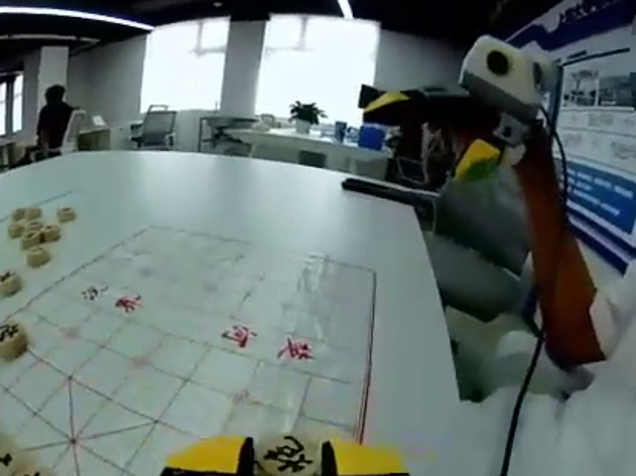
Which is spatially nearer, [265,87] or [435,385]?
[435,385]

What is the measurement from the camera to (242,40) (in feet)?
14.503

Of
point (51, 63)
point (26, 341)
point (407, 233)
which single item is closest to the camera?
point (26, 341)

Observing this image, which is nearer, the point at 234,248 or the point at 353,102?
the point at 234,248

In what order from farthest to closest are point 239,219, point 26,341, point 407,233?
point 407,233
point 239,219
point 26,341

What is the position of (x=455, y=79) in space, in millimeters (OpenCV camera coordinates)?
(2057, -2399, 4120)

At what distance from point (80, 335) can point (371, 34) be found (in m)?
5.159

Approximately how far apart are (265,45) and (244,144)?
5.520 feet

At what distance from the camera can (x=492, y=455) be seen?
182 millimetres

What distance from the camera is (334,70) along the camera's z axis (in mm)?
4389

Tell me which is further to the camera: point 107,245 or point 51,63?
point 51,63

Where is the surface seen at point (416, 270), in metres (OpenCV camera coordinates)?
(0.105, 0.032, 0.334)

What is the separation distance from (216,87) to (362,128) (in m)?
3.501

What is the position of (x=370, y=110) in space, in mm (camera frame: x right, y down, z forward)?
(46, -108, 257)

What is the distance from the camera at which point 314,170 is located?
2.716ft

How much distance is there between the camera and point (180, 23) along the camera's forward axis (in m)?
4.408

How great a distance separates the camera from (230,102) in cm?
472.2

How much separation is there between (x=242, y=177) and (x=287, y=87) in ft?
14.812

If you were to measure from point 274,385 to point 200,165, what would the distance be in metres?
0.661

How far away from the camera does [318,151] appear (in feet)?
7.372

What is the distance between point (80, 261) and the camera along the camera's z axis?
241 millimetres

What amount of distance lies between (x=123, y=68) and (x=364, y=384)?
658.6 centimetres

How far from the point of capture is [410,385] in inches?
6.79
